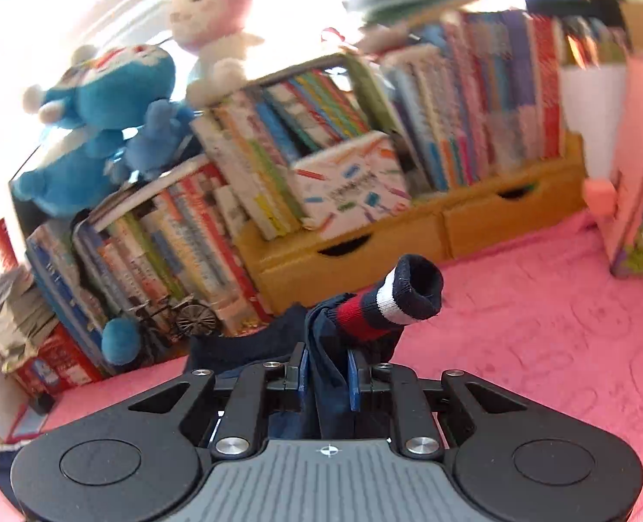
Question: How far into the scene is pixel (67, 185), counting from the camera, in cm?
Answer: Estimated at 35.9 cm.

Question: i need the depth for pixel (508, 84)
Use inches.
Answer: 13.2 in.

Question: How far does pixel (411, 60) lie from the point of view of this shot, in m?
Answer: Somewhere near 0.317 m.

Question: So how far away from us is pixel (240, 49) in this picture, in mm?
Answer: Roughly 353 mm from the viewpoint.

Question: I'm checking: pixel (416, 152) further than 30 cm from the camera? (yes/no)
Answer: Yes.

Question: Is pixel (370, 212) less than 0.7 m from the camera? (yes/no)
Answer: Yes.

